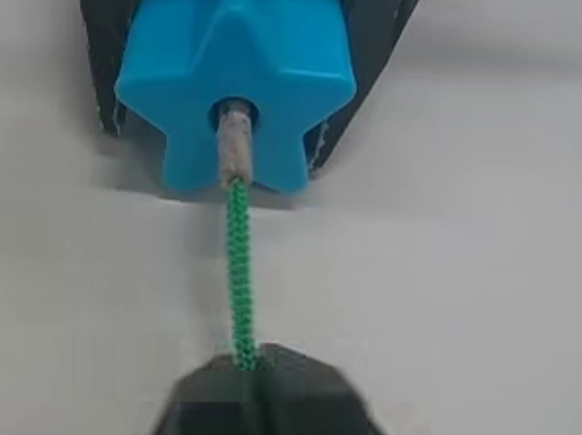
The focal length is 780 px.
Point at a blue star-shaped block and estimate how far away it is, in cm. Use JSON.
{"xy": [240, 28], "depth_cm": 10.1}
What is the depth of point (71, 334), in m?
0.106
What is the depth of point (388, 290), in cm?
11.4
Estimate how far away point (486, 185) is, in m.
0.128
